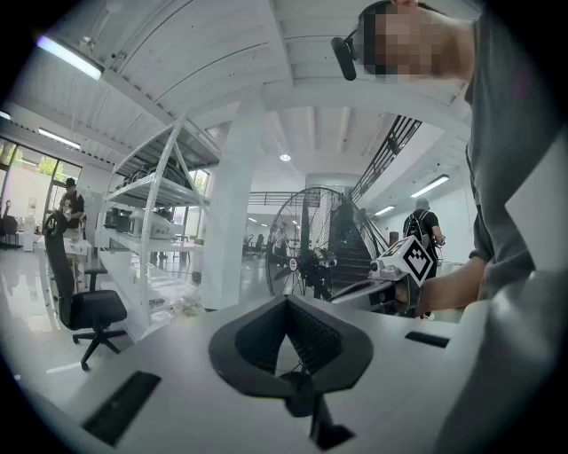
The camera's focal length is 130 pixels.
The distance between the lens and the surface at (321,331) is 6.6 cm.
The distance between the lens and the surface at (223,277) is 82.5 cm.
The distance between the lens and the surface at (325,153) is 395.9 cm.
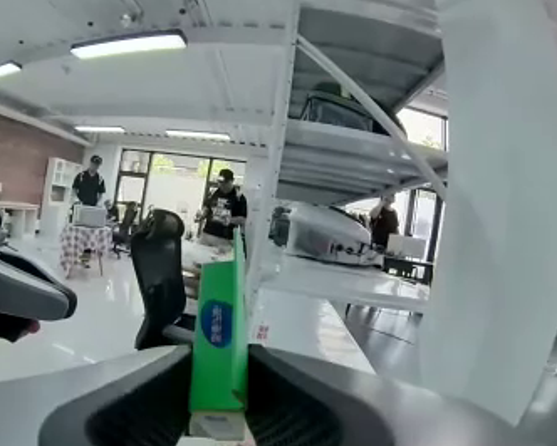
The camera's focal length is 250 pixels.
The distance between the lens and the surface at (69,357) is 116.9 cm.
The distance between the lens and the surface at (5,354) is 89.1 cm.
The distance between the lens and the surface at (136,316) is 199.6 cm.
